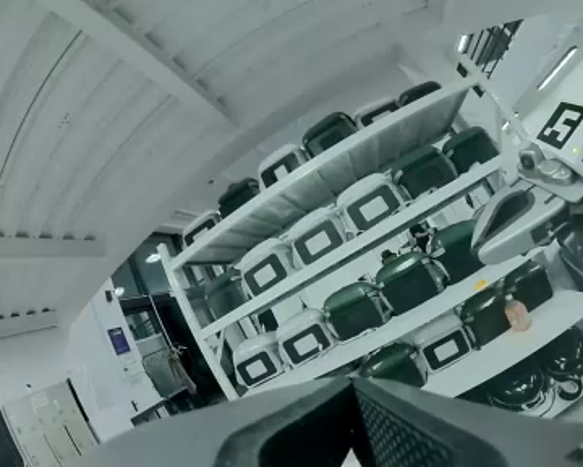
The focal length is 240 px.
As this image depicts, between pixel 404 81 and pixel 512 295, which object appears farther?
pixel 404 81

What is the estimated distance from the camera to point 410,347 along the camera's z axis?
1.027 m

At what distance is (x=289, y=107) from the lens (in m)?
1.871

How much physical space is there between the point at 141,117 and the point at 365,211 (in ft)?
5.620

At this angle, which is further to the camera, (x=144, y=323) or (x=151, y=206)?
(x=144, y=323)

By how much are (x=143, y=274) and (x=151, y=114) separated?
16.389 ft

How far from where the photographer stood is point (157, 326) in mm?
4988

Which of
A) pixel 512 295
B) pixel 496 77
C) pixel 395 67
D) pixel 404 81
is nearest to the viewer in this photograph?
pixel 512 295

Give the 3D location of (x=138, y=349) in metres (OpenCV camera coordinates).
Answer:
(-3.021, 2.089, 4.181)

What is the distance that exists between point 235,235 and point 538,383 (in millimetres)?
1921

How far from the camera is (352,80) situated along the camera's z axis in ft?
5.771

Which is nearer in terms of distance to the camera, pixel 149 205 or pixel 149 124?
pixel 149 124

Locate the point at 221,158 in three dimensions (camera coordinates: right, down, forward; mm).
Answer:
(-603, -635, 2082)

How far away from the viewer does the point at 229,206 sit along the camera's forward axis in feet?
4.844

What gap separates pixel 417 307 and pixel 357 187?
0.650m

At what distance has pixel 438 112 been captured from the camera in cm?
112.7

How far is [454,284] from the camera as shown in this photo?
0.966 metres

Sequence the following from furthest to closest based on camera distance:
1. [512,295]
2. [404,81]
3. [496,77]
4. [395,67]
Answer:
[496,77], [404,81], [395,67], [512,295]

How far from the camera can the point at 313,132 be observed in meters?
1.275

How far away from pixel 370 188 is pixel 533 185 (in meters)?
0.946

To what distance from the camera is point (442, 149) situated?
3.549 ft

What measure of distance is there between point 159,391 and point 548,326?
535.5cm

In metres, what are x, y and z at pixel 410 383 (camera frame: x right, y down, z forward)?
(0.557, 0.738, 0.956)
